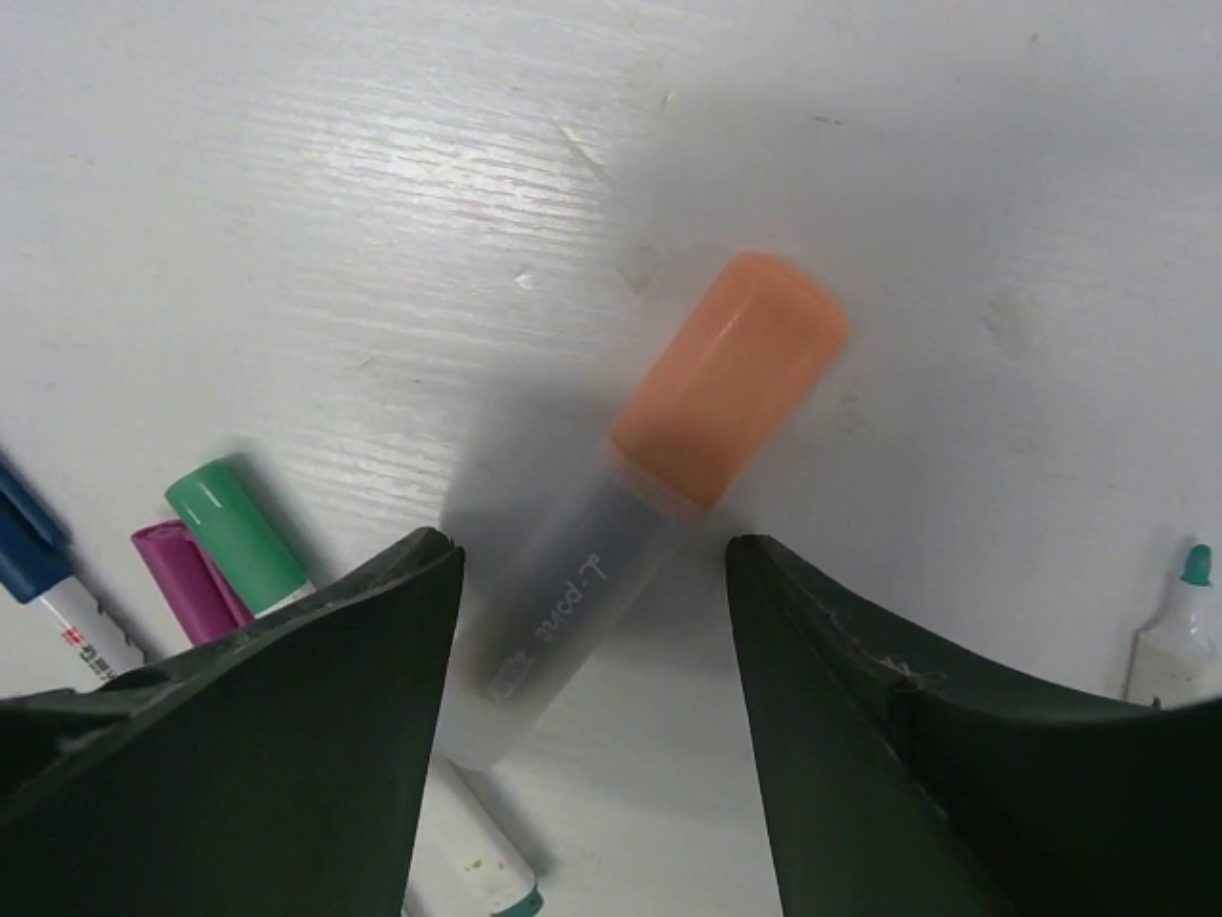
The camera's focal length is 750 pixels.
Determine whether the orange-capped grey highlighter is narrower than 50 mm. Yes.
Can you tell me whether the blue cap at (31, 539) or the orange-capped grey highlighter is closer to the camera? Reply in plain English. The nearer one is the orange-capped grey highlighter.
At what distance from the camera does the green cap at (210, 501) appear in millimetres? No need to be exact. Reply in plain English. 144 mm.
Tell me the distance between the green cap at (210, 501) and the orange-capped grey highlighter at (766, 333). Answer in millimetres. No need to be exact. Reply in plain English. About 108 mm apart.
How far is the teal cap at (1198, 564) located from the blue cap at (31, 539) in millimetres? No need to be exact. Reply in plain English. 233 mm
